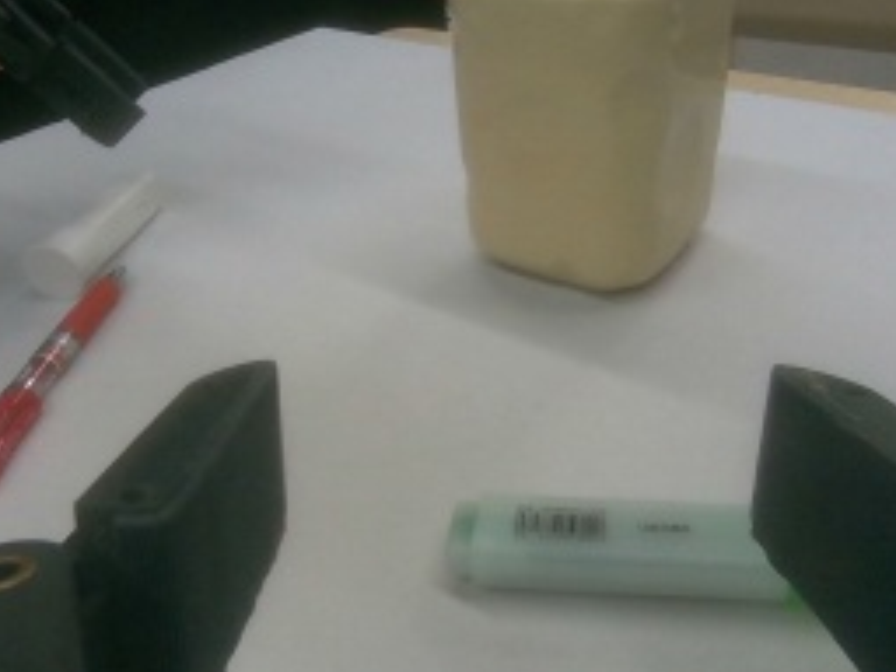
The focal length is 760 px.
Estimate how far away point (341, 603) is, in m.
0.197
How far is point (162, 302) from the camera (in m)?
0.324
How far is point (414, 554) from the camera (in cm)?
20.7
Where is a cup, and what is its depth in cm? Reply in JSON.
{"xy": [589, 19], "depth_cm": 23.3}
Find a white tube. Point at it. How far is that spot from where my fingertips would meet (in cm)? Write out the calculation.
Where the fingertips would meet: pixel (510, 405), depth ≈ 11.2 cm
White tube: pixel (649, 547), depth ≈ 18.3 cm
Ahead = object depth - fingertip depth = 18.3 - 11.2 = 7.1 cm
Right of the fingertips ≈ 3.9 cm
Down from the fingertips ≈ 3.8 cm
Distance = √(ahead² + right² + down²) = √(7.1² + 3.9² + 3.8²) = 8.9 cm
